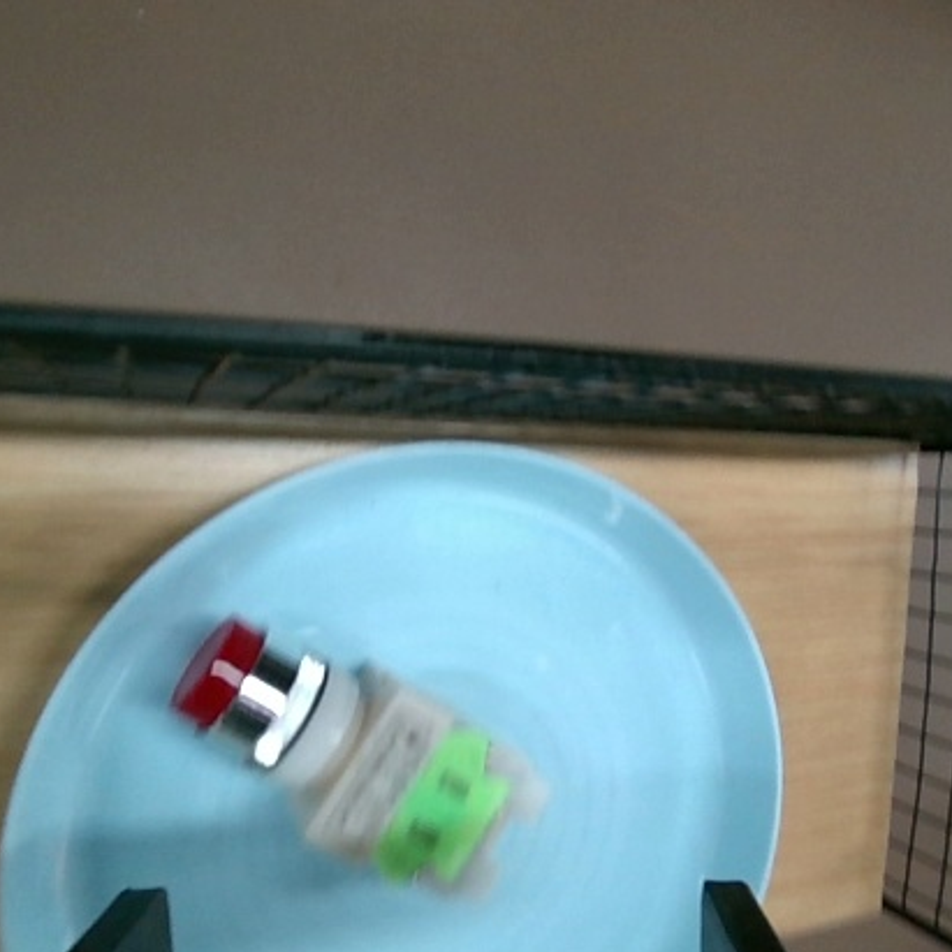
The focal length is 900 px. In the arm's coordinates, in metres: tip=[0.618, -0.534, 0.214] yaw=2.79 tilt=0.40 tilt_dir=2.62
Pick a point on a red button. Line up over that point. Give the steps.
Red button: at (348, 751)
Where the gripper would land: (386, 825)
Error right in the image ≈ -0.006 m
Error up in the image ≈ 0.016 m
Image right, in the arm's axes = (cos(yaw), sin(yaw)) = (cos(2.79), sin(2.79)) = (-0.939, 0.344)
Image up, in the arm's axes = (-sin(yaw), cos(yaw)) = (-0.344, -0.939)
Move = error right × image right + error up × image up = -0.006 × (-0.939, 0.344) + 0.016 × (-0.344, -0.939) = (0.000, -0.017) m
New position = tip + move = (0.618, -0.534) + (0.000, -0.017) = (0.618, -0.551) m
Distance to move = √(0.000² + (-0.017)²) = 0.017 m
Already lined up (within 0.02 m)? 0.017 < 0.02, so yes
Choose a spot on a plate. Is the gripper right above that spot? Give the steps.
Plate: at (642, 628)
Where the gripper would land: (386, 825)
Error right in the image ≈ 0.080 m
Error up in the image ≈ 0.031 m
Image right, in the arm's axes = (cos(yaw), sin(yaw)) = (cos(2.79), sin(2.79)) = (-0.939, 0.344)
Image up, in the arm's axes = (-sin(yaw), cos(yaw)) = (-0.344, -0.939)
Move = error right × image right + error up × image up = 0.080 × (-0.939, 0.344) + 0.031 × (-0.344, -0.939) = (-0.086, -0.002) m
New position = tip + move = (0.618, -0.534) + (-0.086, -0.002) = (0.532, -0.536) m
Distance to move = √((-0.086)² + (-0.002)²) = 0.086 m
Lined up (within 0.02 m)? 0.086 ≥ 0.02, so no
